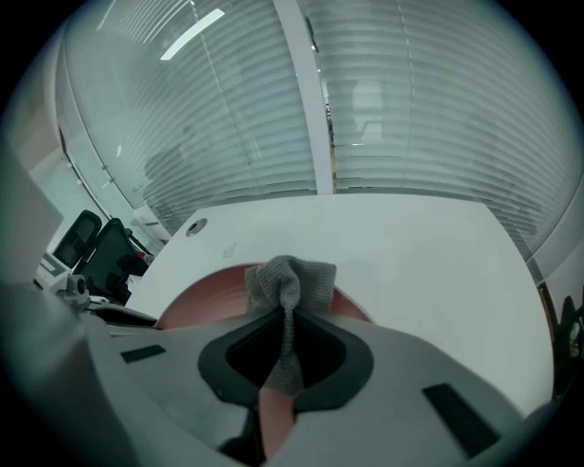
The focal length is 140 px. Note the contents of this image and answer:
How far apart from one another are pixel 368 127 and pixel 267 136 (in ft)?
0.616

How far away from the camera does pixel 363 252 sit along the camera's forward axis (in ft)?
0.531

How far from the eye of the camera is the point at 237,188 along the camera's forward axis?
0.356m

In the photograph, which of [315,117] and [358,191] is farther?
[358,191]

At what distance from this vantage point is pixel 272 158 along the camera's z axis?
275 millimetres

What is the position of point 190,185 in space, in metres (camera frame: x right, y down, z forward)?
(-0.330, -0.162, 0.371)

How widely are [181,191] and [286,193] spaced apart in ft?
1.254

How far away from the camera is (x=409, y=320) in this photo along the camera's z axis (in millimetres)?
97

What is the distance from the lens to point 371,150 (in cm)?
20.4

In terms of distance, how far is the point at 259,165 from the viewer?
0.968 ft

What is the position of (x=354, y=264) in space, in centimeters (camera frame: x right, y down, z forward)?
(7.4, 3.4, 15.5)

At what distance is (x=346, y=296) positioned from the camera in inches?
4.34

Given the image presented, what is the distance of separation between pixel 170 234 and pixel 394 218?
2.677 ft

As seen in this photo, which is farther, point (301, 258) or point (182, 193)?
point (182, 193)

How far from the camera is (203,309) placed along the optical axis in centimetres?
14.2

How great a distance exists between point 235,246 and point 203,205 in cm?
32.0

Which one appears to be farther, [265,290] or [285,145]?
[285,145]

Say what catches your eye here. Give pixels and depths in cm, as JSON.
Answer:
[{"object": "plate", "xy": [206, 296], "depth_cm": 14.6}]
